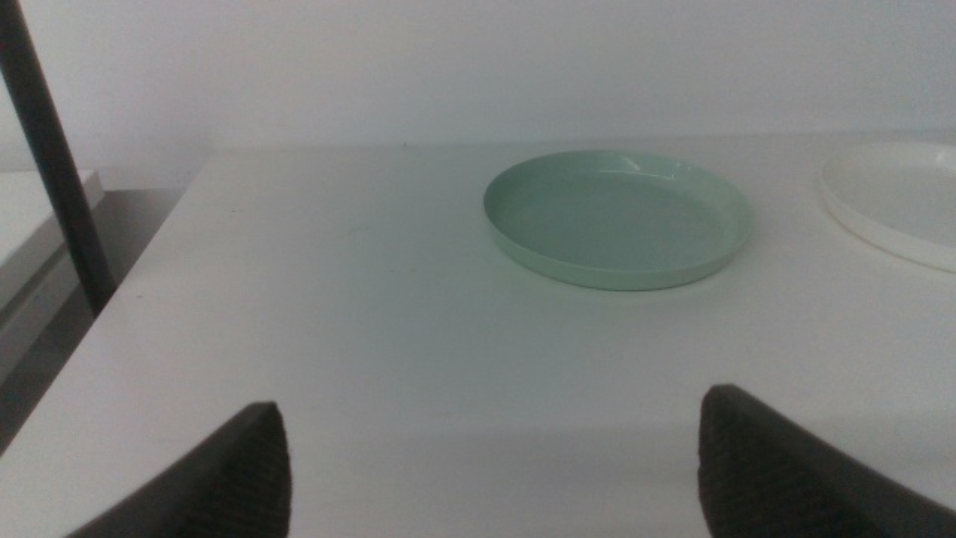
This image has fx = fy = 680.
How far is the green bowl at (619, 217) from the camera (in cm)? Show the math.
Real size ≈ 18.4 cm
Edge pixels: (489, 220), (753, 220)
Apparent size = 753 - 489 = 264 px
Depth = focal length × real size / apparent size = 680 × 18.4 / 264 = 47.4 cm
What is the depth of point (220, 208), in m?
0.532
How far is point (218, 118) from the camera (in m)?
0.611
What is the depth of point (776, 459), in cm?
9.3
